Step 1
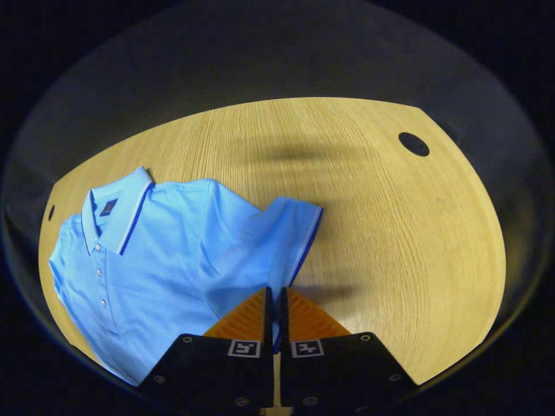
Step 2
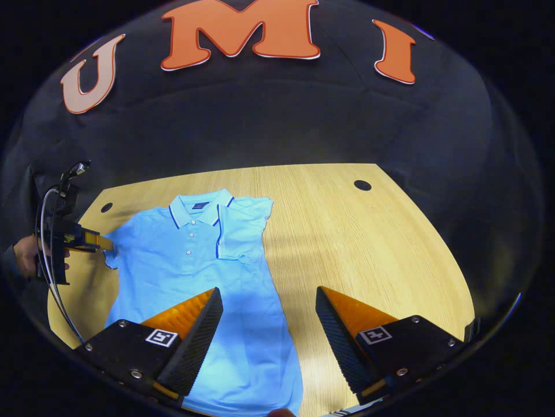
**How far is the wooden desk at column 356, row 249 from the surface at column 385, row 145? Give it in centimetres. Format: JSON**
{"estimate_cm": 42.6}

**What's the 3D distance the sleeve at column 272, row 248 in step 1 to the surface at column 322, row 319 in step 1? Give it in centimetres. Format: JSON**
{"estimate_cm": 7.3}

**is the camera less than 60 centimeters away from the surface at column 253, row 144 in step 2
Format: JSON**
{"estimate": true}

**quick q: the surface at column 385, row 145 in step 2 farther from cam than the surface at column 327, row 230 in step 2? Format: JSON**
{"estimate": true}

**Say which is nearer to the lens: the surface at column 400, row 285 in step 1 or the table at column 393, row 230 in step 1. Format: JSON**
{"estimate": "surface at column 400, row 285 in step 1"}

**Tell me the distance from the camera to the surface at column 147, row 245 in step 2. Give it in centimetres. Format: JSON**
{"estimate_cm": 31.6}

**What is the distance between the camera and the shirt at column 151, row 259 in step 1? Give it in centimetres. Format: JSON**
{"estimate_cm": 14.7}

